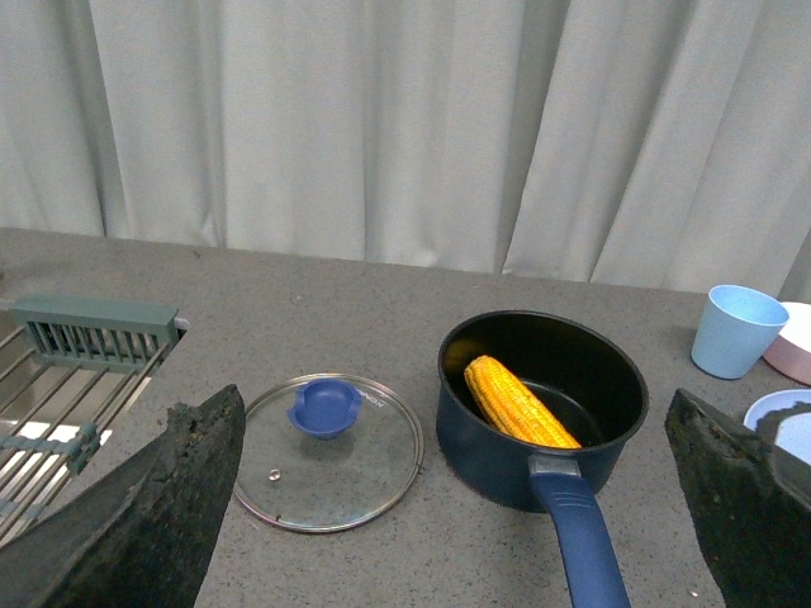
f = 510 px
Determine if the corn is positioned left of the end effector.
No.
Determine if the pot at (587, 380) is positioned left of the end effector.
No.
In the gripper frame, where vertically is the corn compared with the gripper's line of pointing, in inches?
8.1 inches down.
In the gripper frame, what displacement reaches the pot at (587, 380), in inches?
6.4 inches right; 8.9 inches down; 11.8 inches forward.
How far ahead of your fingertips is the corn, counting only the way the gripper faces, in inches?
9.2 inches.
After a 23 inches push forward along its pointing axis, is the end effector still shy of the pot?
No.
